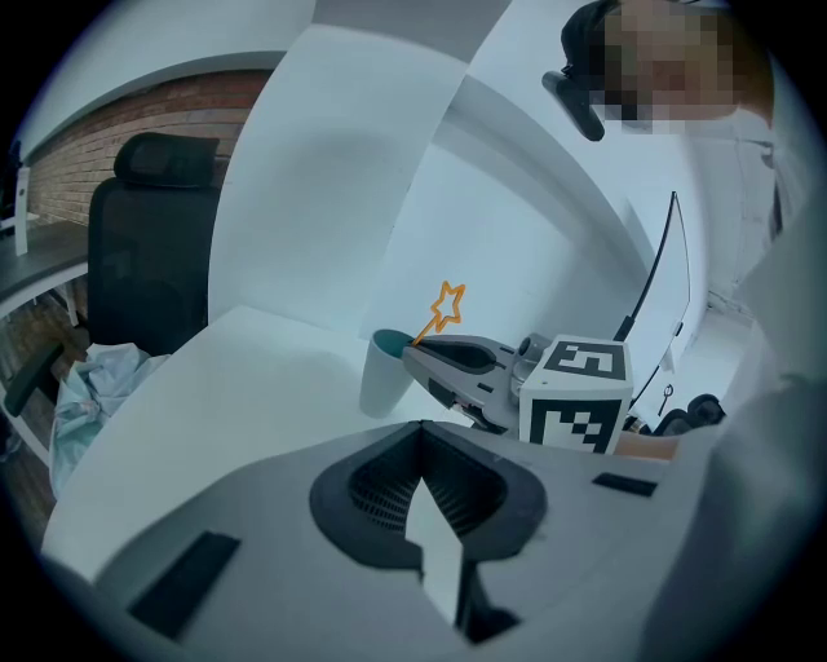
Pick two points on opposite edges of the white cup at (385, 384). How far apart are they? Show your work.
Actual size ≈ 13.4 cm
Edges: (380, 417), (395, 329)
Apparent size = √((395 − 380)² + (417 − 329)²) = 89 px
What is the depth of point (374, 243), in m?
0.373
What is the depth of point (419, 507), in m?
0.182
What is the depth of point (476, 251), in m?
0.584
